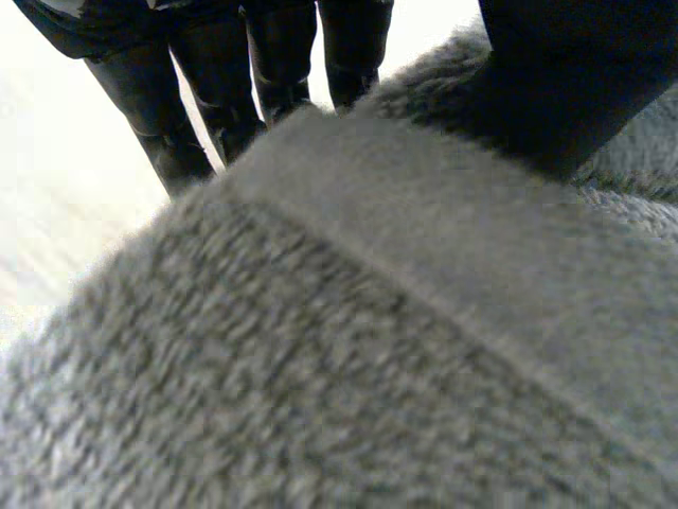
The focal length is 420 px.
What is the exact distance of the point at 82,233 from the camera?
47.0 cm

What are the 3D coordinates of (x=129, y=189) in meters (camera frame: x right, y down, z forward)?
(-0.250, -0.082, 0.492)

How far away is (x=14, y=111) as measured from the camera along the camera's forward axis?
44.2 cm

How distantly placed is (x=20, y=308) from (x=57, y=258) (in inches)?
2.51

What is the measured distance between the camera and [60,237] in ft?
1.513

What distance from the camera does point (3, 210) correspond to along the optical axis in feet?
1.440

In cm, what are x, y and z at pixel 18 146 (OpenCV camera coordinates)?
(-34.6, -12.0, 44.4)

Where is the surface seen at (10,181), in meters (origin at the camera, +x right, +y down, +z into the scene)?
(-0.353, -0.082, 0.441)

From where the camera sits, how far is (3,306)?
0.439 m

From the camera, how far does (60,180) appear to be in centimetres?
46.1

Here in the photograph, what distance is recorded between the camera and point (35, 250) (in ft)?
1.480

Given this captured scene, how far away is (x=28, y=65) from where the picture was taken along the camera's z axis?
44.7 cm

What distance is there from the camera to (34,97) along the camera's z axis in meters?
0.450
